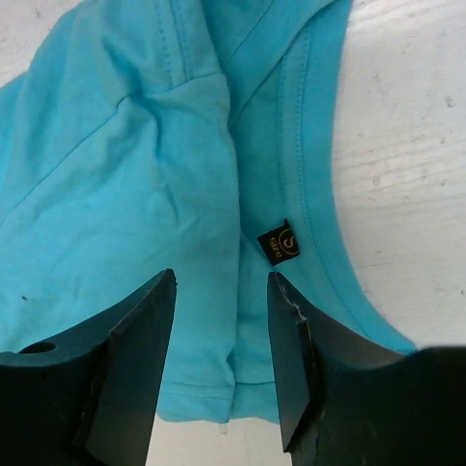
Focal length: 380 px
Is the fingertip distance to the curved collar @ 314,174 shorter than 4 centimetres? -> no
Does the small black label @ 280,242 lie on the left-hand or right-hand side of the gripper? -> right
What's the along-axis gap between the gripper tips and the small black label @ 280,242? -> about 1.2 inches
